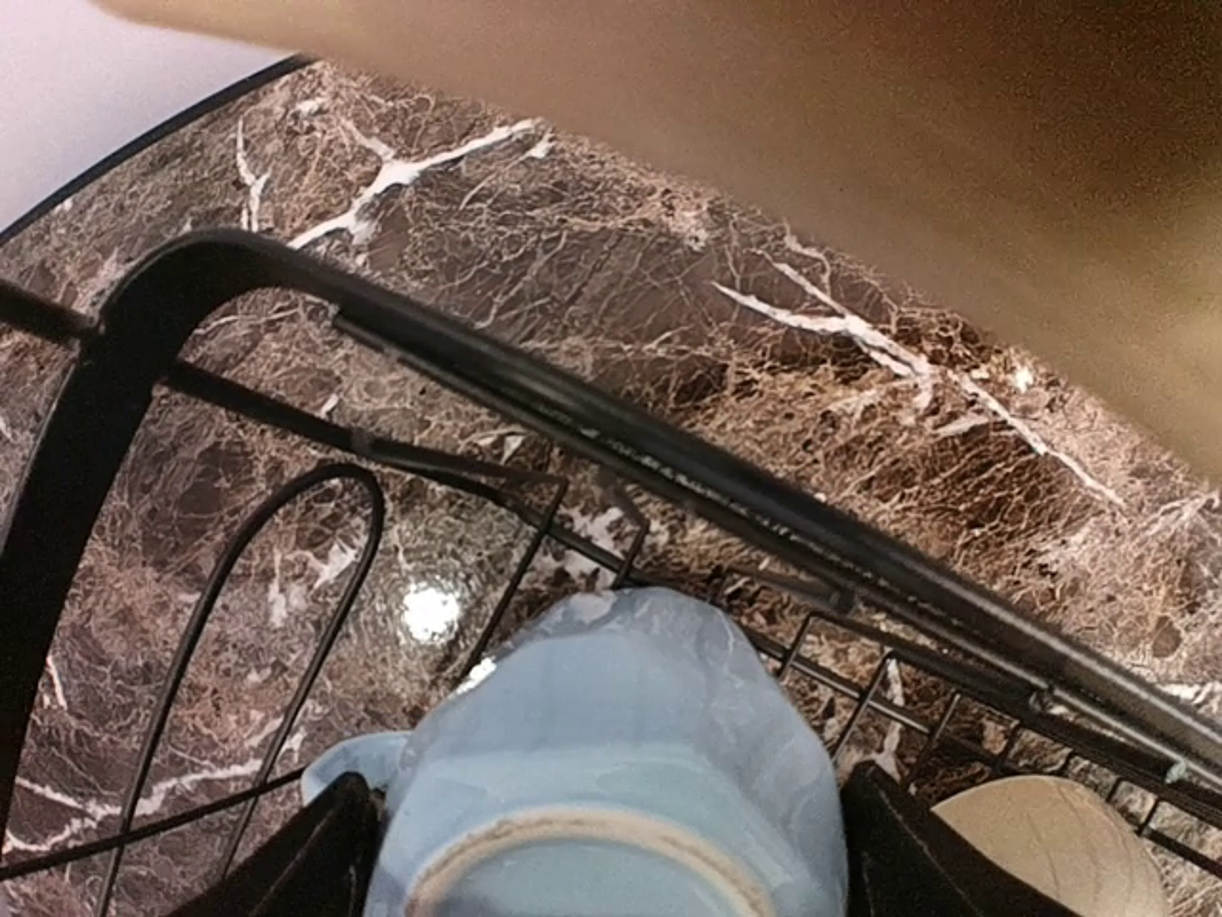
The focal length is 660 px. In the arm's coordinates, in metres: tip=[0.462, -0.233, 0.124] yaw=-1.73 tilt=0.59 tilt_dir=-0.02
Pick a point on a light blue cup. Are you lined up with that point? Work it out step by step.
Light blue cup: pixel (611, 736)
Where the gripper would land: (611, 808)
Error right in the picture ≈ 0.001 m
Error up in the picture ≈ 0.017 m
Picture right, in the arm's axes = (cos(yaw), sin(yaw)) = (cos(-1.73), sin(-1.73)) = (-0.159, -0.987)
Picture up, in the arm's axes = (-sin(yaw), cos(yaw)) = (0.987, -0.159)
Move = error right · picture right + error up · picture up = 0.001 · (-0.159, -0.987) + 0.017 · (0.987, -0.159) = (0.017, -0.004) m
Goal = tip + move = (0.462, -0.233) + (0.017, -0.004) = (0.479, -0.237) m
Distance to move = √(0.017² + (-0.004)²) = 0.017 m
Lined up (within 0.02 m)? 0.017 < 0.02, so yes
